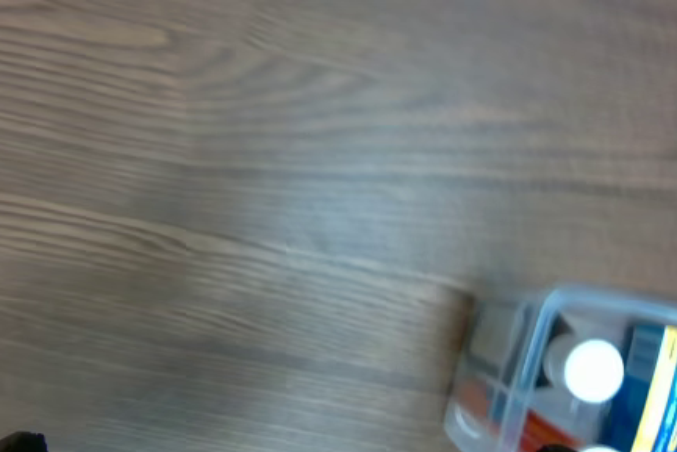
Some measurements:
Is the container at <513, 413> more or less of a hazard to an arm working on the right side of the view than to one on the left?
More.

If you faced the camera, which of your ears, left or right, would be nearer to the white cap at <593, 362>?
Left.

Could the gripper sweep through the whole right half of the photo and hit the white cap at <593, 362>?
Yes.

